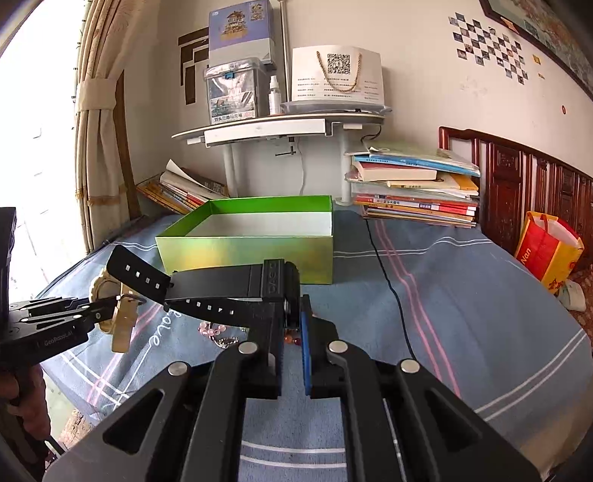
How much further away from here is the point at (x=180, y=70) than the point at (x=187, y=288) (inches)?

17.8 inches

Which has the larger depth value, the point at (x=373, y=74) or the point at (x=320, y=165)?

The point at (x=320, y=165)

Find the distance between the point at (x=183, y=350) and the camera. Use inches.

8.5 inches

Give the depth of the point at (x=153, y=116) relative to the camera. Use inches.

25.2 inches

